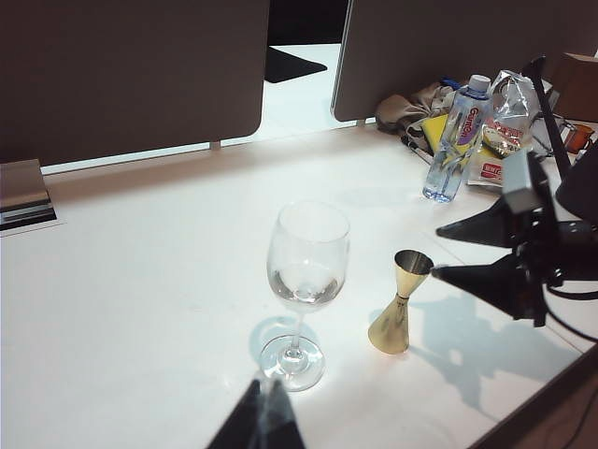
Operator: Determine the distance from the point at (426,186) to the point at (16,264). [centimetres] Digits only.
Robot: 69.6
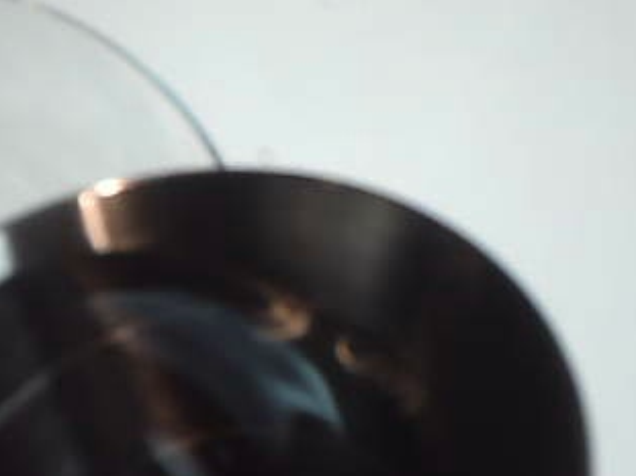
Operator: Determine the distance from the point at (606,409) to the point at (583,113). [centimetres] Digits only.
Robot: 13.7
